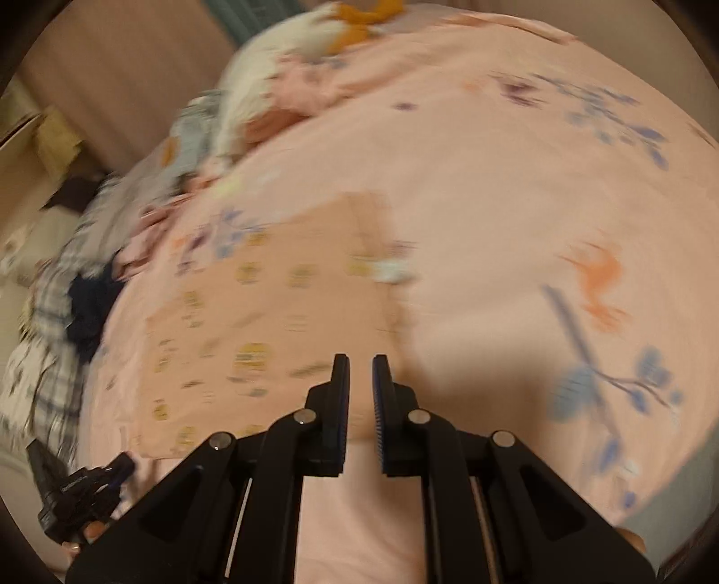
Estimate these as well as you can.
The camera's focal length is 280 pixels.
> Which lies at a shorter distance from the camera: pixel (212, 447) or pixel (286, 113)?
Pixel (212, 447).
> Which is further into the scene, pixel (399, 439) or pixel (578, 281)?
Pixel (578, 281).
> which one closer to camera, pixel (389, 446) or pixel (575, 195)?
Pixel (389, 446).
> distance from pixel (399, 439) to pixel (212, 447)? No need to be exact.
~2 in.
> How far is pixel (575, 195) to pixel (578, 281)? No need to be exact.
~4 in.
